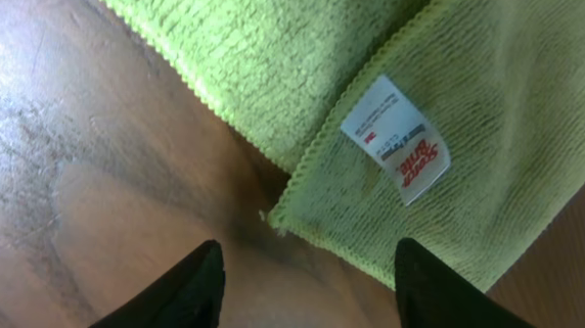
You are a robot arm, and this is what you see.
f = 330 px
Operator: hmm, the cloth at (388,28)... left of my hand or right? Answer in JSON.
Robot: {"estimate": "right"}
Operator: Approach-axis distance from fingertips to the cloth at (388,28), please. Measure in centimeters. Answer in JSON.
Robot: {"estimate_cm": 2.6}
